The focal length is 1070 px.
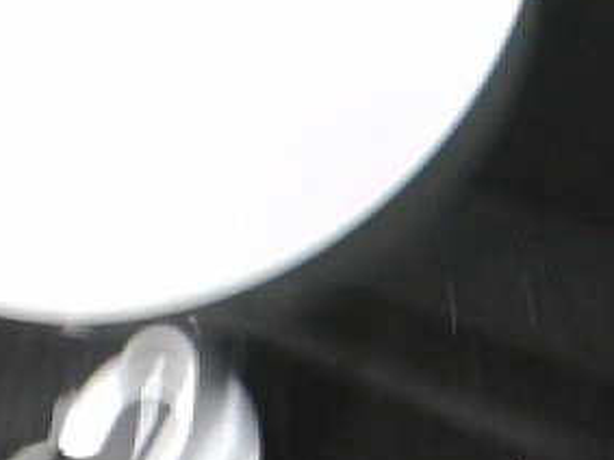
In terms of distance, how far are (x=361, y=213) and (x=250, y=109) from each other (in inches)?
1.56

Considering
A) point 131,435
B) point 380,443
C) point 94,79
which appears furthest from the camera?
point 94,79

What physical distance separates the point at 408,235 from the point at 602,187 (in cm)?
4.2

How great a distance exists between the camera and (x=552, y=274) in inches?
8.70

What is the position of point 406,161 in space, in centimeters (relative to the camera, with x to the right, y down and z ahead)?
(2.0, -1.4, 21.1)

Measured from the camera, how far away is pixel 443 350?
222 millimetres

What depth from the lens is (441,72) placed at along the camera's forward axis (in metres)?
0.217

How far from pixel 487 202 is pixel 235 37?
6.7 cm

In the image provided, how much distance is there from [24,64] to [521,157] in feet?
0.375

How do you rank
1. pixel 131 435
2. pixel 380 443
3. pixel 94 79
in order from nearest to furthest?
pixel 131 435, pixel 380 443, pixel 94 79

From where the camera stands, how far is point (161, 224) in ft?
0.741

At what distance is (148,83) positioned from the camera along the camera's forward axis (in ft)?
0.789

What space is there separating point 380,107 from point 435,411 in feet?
0.210

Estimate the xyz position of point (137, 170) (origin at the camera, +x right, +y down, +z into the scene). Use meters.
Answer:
(-0.037, -0.013, 0.234)

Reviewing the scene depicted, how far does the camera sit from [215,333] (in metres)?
0.233

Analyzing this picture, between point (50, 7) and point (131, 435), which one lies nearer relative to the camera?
point (131, 435)

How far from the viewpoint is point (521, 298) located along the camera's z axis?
0.221m

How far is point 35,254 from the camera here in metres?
0.228

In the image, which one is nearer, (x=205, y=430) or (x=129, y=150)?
(x=205, y=430)

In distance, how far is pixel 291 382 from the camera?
227 mm

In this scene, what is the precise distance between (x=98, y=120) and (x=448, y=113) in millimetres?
80

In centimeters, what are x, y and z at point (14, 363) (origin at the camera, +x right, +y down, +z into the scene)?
(-6.5, 3.0, 24.3)

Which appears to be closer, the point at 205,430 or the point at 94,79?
the point at 205,430
